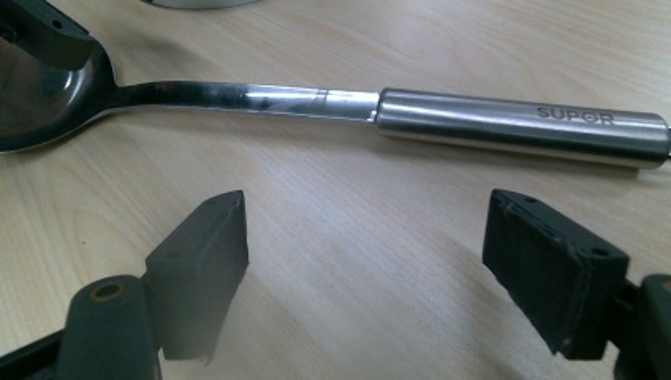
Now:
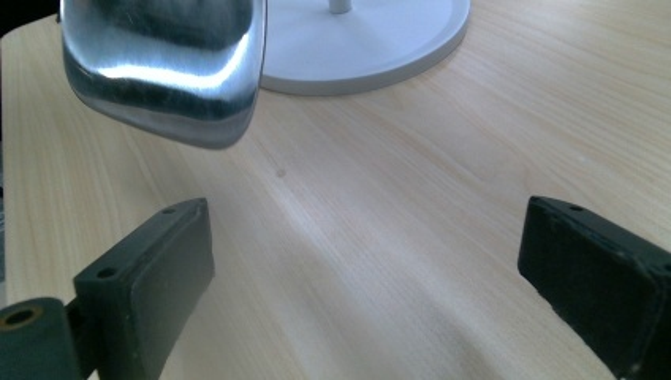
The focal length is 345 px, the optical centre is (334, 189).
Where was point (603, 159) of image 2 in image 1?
[527, 19]
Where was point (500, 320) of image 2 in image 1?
[439, 181]
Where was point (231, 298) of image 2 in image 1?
[161, 217]
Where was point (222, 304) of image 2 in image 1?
[152, 225]
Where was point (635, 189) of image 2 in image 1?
[558, 41]
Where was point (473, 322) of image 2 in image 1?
[413, 188]
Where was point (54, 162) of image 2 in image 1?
out of view
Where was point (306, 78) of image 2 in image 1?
out of view
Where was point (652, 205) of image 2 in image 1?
[574, 52]
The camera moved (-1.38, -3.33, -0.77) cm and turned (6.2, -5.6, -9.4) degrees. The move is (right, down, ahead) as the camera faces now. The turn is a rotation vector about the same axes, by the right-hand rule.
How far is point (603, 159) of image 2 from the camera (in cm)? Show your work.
In image 1: (527, 19)
Lens distortion: small
Without the rotation = (527, 19) rotated by (-6.2, 5.6, 9.4) degrees = (588, 90)
Parallax in y = 90 - 159 = -69 px
Pixels from centre = 90 - 189 = -99 px
Depth = (focal length * move down - pixels from centre * move ahead) / parallax = (345 * (-3.33) - (-99) * (-0.77)) / (-69) = (-1148.85 - 76.23) / (-69) = -1225.08 / (-69) = 17.8 cm
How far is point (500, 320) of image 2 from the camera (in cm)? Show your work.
In image 1: (439, 181)
Lens distortion: small
Without the rotation = (439, 181) rotated by (-6.2, 5.6, 9.4) degrees = (475, 240)
Parallax in y = 240 - 320 = -80 px
Pixels from centre = 240 - 189 = 51 px
Depth = (focal length * move down - pixels from centre * move ahead) / parallax = (345 * (-3.33) - 51 * (-0.77)) / (-80) = (-1148.85 - (-39.27)) / (-80) = -1109.58 / (-80) = 13.9 cm
